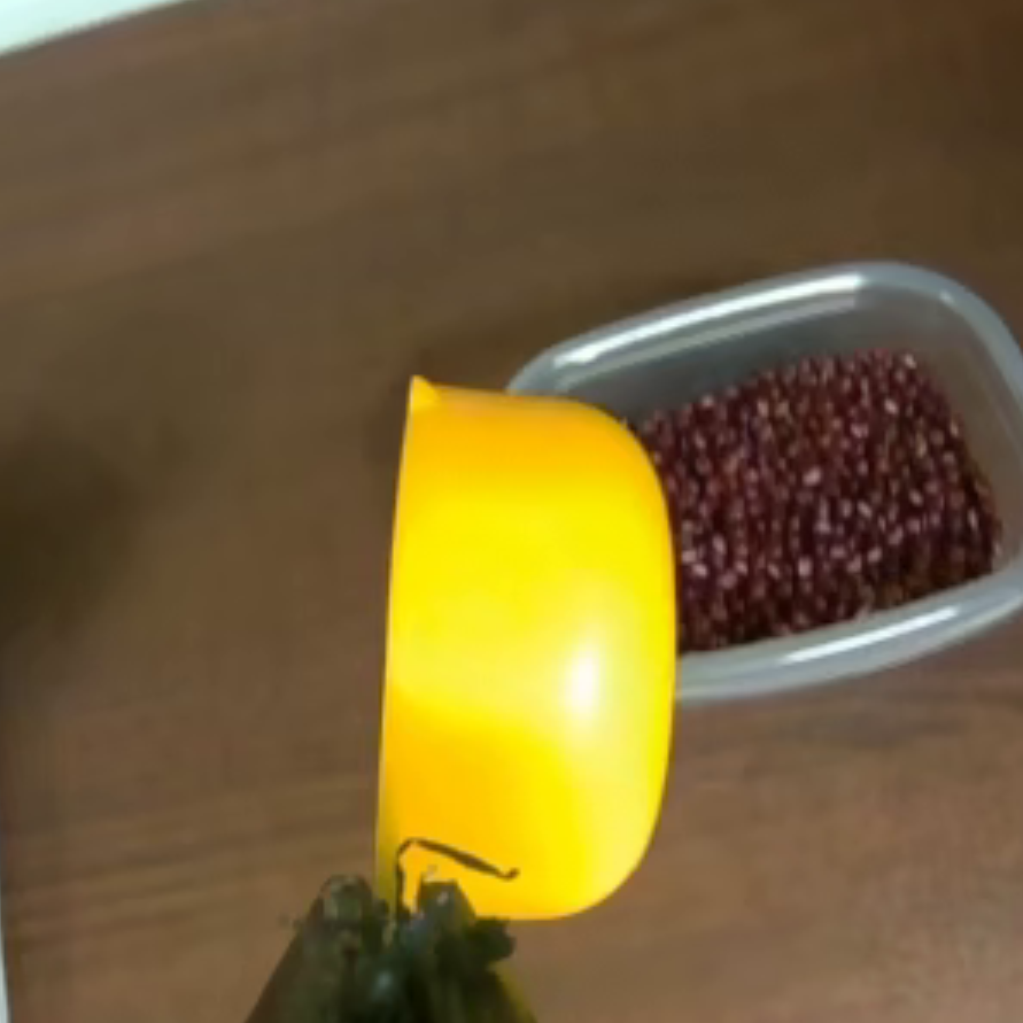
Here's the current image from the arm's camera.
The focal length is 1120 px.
Operator: If this photo were flipped horizontally, which side would the bowl at 694,349 be on, left or right?
1: right
2: left
Robot: 2
Operator: Hit the bowl at 694,349 from its right side, as seen in the image: would it move toward the picture's middle?
1: no
2: yes
Robot: 2
